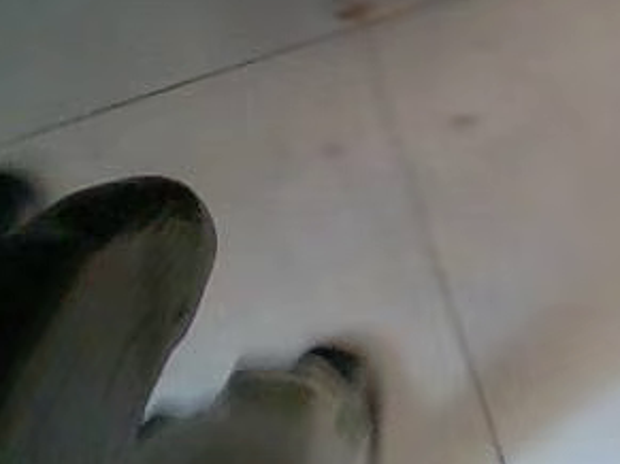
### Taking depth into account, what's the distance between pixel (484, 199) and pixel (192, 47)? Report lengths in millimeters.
About 239 mm

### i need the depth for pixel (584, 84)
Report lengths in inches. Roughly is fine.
About 23 in

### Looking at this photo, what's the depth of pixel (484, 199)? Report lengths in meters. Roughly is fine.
About 0.60 m

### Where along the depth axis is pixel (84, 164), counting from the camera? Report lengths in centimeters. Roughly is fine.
About 64 cm

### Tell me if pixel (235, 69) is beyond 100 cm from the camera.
Nope

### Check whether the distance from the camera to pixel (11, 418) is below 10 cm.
Yep

